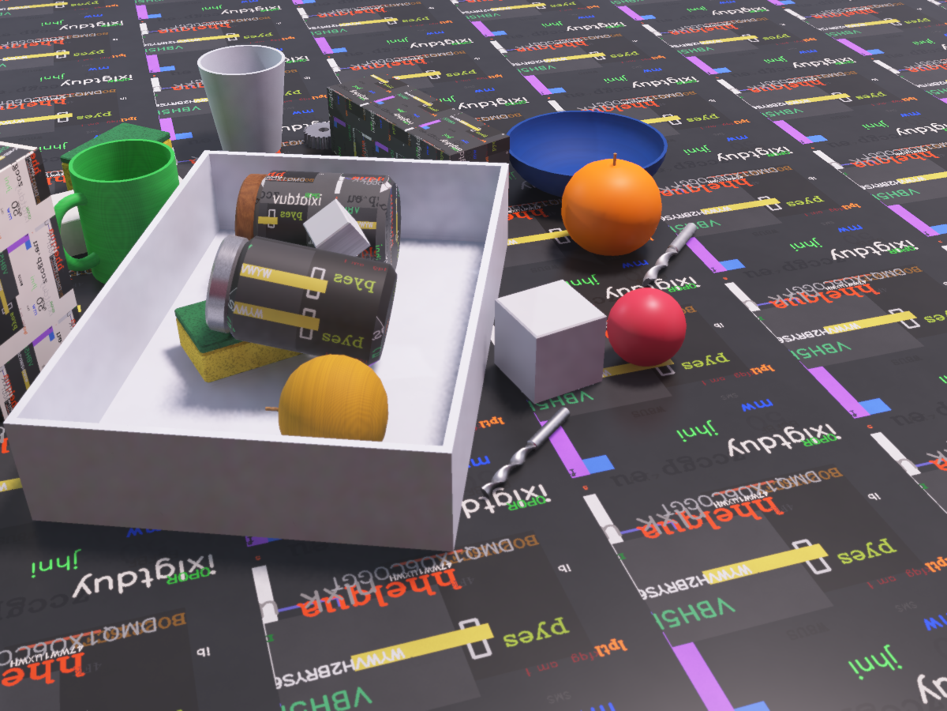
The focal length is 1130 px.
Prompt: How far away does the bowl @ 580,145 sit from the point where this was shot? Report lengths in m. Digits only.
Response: 1.113

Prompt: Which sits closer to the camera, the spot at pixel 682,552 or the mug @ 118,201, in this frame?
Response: spot at pixel 682,552

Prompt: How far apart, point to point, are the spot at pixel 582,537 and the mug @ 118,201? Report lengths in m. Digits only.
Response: 0.455

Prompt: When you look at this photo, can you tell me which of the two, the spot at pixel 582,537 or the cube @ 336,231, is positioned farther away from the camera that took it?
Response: cube @ 336,231

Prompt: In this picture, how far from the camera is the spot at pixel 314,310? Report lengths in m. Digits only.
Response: 0.745

